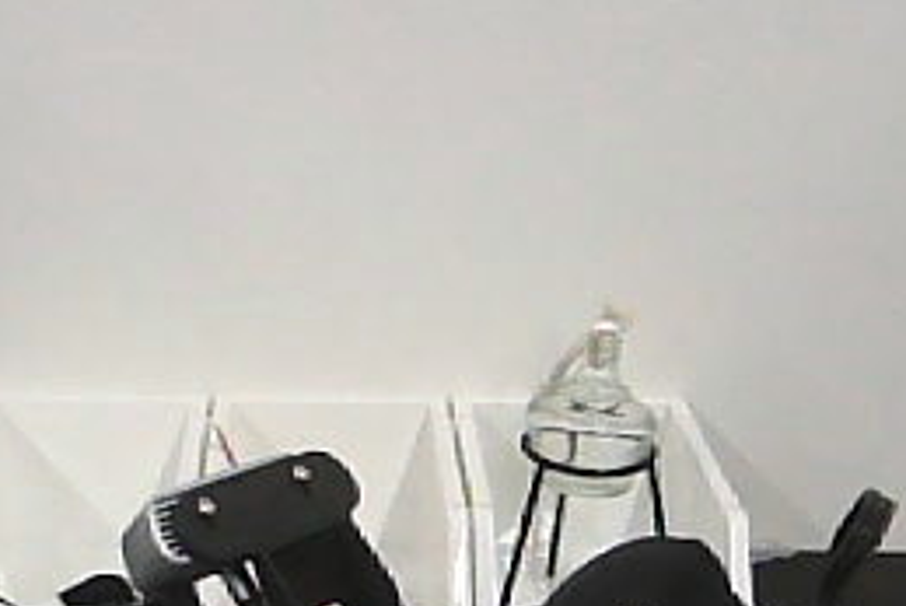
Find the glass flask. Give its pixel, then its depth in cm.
(592, 432), 102.7 cm
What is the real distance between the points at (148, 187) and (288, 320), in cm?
12.4
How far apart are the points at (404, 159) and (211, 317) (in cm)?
16.0
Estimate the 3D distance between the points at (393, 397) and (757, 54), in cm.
30.9
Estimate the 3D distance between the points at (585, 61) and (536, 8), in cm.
4.5
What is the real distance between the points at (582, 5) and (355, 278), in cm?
21.6
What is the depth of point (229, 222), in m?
1.09
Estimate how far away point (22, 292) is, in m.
1.11
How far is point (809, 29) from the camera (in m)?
1.04
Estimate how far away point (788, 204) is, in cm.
108.3
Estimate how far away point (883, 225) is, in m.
1.09
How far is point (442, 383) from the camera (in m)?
1.13
